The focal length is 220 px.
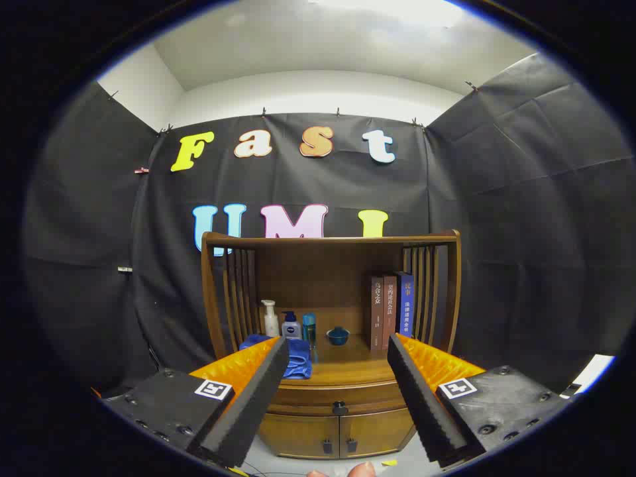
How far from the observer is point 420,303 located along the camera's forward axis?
56.4 centimetres

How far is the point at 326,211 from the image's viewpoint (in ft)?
3.594

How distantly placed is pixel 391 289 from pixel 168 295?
3.955 ft

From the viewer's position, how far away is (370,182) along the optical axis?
1138mm

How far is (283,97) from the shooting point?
1314 mm

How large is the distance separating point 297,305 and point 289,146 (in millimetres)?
1002

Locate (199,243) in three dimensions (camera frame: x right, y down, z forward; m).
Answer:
(-0.638, 0.024, 1.047)

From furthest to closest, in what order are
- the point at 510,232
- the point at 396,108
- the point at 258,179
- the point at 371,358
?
the point at 396,108 → the point at 258,179 → the point at 510,232 → the point at 371,358

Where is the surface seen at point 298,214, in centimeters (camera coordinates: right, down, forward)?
(-10.0, -13.7, 109.4)

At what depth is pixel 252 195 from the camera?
1.111 m

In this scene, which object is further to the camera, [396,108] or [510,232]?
[396,108]

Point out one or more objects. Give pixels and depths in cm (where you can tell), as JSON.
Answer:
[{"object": "brown wooden cabinet", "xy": [334, 434]}, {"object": "white pump bottle", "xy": [269, 319], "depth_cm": 60.4}, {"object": "blue cloth", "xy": [297, 358], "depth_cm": 44.6}, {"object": "small blue bowl", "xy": [338, 336], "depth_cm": 61.0}, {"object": "slatted wooden hutch", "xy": [334, 242], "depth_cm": 41.6}, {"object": "small dark knob", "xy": [339, 405], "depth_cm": 36.7}]

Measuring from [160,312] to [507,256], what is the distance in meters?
1.866

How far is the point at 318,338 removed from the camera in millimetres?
693

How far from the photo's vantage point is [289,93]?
1.326 meters

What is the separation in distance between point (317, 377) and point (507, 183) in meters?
1.094

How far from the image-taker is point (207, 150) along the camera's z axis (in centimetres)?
114.9

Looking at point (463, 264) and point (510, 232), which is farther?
point (463, 264)
